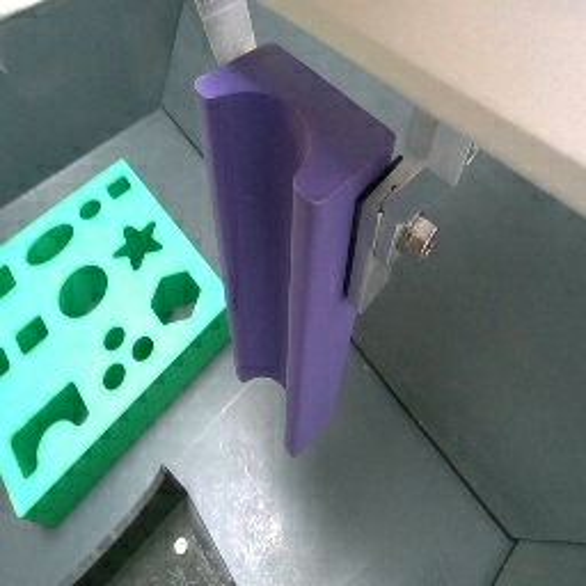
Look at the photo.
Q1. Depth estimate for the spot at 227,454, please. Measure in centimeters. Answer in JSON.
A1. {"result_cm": 35.6}

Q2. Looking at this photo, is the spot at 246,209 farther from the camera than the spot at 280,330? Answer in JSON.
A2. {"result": false}

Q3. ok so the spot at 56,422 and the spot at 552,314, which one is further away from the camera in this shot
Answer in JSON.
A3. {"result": "spot at 56,422"}

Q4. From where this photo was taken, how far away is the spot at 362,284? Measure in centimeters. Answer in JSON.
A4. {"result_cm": 13.0}

